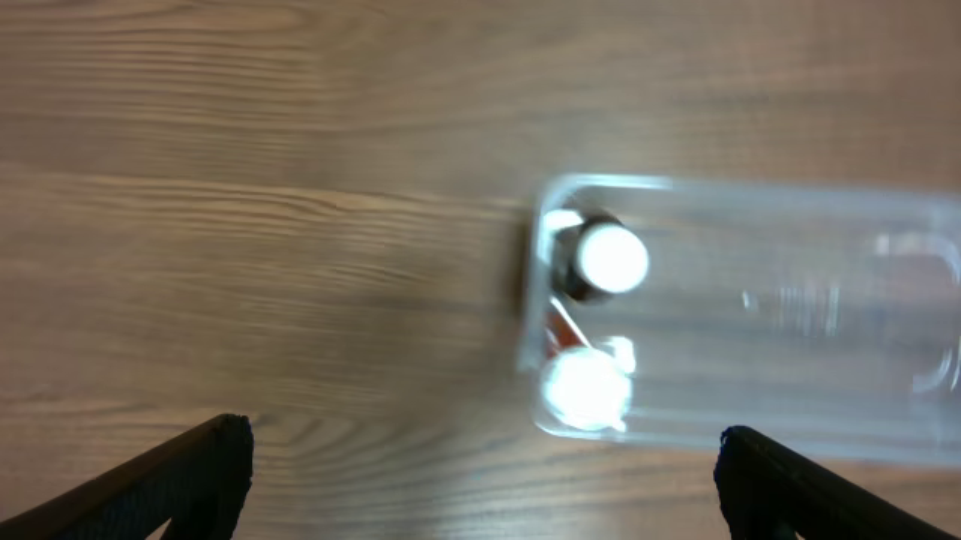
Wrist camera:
<question>How far is the container at <783, 330> from where the fingertips are, in m?</question>
<answer>0.319 m.</answer>
